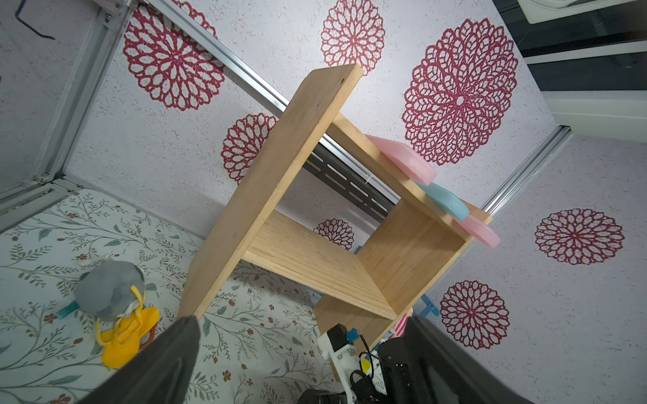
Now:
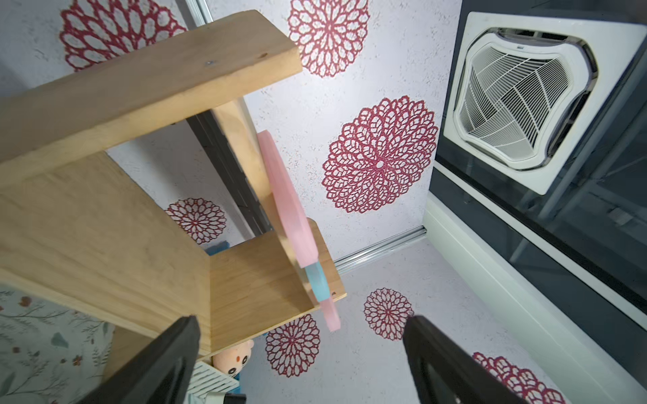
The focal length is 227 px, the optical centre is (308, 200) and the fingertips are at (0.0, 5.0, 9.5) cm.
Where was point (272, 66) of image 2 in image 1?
[349, 82]
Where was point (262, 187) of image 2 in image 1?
[374, 150]
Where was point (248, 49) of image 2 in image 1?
[331, 84]
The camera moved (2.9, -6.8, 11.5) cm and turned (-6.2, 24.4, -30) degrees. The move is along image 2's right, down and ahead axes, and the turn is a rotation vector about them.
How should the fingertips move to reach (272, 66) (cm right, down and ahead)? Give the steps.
Same point in image 1: (349, 82)
Lens distortion: small, but non-square pixels can throw off triangulation
Estimated depth ≈ 14.0 cm
Right of the camera ≈ -2.2 cm
Down from the camera ≈ -7.8 cm
From the fingertips = (right, down, depth) - fingertips = (-2.2, -7.8, 14.0) - (0.0, 5.0, 9.5) = (-2.2, -12.8, 4.5) cm
Between the fingers? no
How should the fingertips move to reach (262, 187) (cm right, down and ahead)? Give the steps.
Same point in image 1: (374, 150)
Lens distortion: small, but non-square pixels can throw off triangulation
Estimated depth ≈ 20.7 cm
Right of the camera = (x - centre x) * depth / focal length = (262 - 308) * 20.7 / 227 = -4.2 cm
Down from the camera = (y - centre y) * depth / focal length = (187 - 200) * 20.7 / 227 = -1.2 cm
From the fingertips = (right, down, depth) - fingertips = (-4.2, -1.2, 20.7) - (0.0, 5.0, 9.5) = (-4.2, -6.2, 11.2) cm
Between the fingers? no
